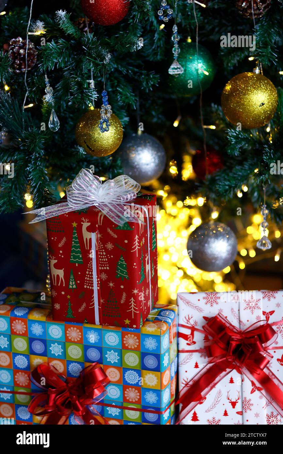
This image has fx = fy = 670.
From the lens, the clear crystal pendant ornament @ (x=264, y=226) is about 1.057m away.
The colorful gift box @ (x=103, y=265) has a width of 0.153m.
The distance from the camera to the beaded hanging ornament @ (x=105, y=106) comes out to 0.952m.
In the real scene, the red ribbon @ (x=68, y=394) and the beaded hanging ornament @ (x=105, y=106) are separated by 0.410m, point to point.
